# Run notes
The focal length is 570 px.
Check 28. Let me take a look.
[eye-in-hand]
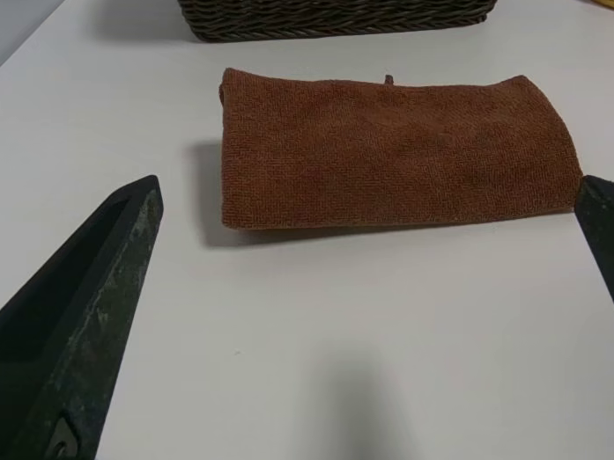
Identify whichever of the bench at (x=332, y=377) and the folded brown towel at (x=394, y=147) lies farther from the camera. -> The folded brown towel.
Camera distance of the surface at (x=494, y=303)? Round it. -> About 24 centimetres.
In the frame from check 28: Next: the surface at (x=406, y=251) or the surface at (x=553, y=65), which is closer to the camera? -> The surface at (x=406, y=251).
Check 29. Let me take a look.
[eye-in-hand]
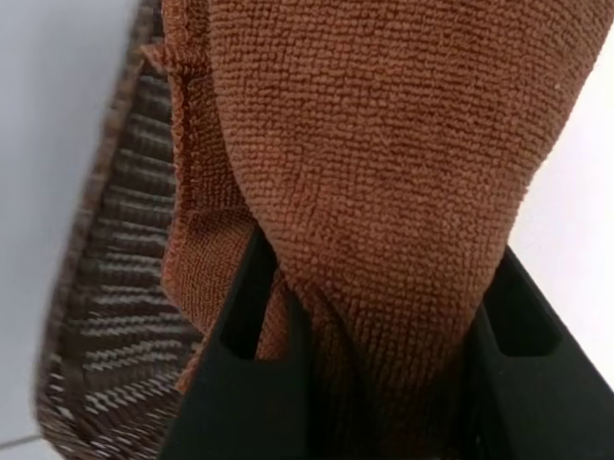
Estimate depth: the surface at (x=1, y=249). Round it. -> About 41 centimetres.
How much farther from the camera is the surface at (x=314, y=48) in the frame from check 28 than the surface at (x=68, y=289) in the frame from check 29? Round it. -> 8 centimetres.
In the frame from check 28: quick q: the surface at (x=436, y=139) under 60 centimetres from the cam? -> Yes.
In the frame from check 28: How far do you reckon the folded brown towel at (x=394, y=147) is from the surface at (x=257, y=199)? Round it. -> About 7 centimetres.
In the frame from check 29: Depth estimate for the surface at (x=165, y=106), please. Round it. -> About 32 centimetres.
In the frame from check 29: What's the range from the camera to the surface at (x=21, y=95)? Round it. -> About 40 centimetres.
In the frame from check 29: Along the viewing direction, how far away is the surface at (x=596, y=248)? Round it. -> About 28 centimetres.
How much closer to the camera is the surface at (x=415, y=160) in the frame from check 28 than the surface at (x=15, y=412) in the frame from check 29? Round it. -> 17 centimetres.
